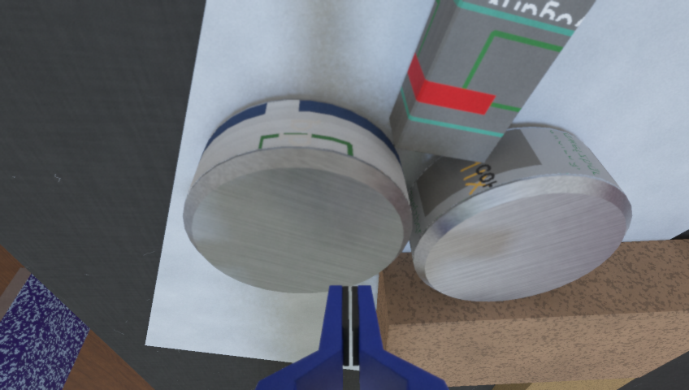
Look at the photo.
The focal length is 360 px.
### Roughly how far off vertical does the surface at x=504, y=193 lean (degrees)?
45

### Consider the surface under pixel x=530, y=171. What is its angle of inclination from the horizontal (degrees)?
90

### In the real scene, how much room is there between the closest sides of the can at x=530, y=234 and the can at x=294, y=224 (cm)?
0.4

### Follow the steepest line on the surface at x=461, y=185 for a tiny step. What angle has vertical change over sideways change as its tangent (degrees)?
90

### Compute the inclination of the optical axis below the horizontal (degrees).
43

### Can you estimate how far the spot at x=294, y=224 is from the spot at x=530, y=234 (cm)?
8.8

